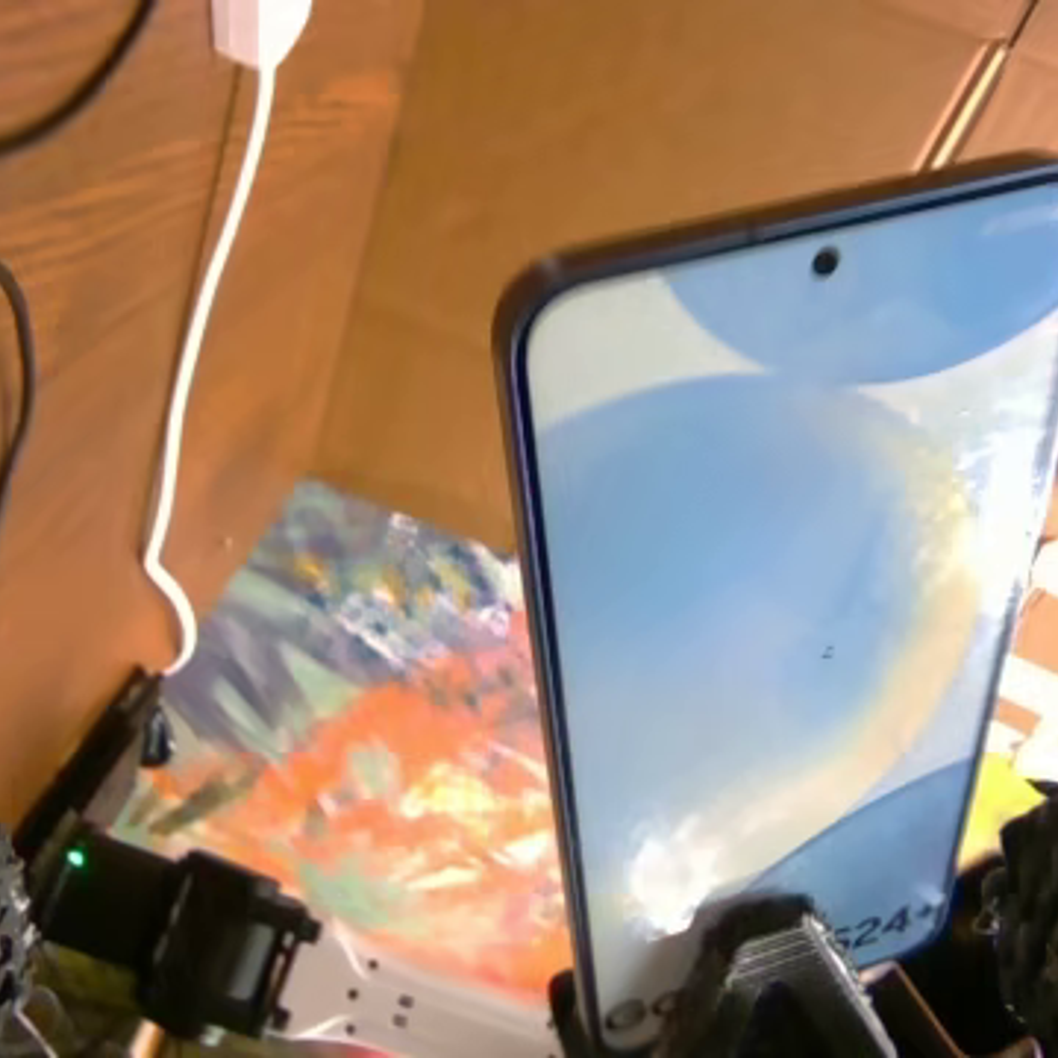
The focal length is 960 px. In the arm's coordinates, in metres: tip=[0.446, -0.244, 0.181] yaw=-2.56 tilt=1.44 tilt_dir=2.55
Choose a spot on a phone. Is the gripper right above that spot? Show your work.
Phone: at (792, 368)
Going straight down, the gripper lands: left of the picture
Gap right in the picture ≈ 0.062 m
Gap up in the picture ≈ -0.020 m
Picture right, in the arm's axes = (cos(yaw), sin(yaw)) = (cos(-2.56), sin(-2.56)) = (-0.836, -0.549)
Picture up, in the arm's axes = (-sin(yaw), cos(yaw)) = (0.549, -0.836)
Move = gap right × picture right + gap up × picture up = 0.062 × (-0.836, -0.549) + (-0.020) × (0.549, -0.836) = (-0.063, -0.017) m
Target = tip + move = (0.446, -0.244) + (-0.063, -0.017) = (0.383, -0.261) m
Distance to move = √((-0.063)² + (-0.017)²) = 0.065 m
Lined up (within 0.02 m)? 0.065 ≥ 0.02, so no
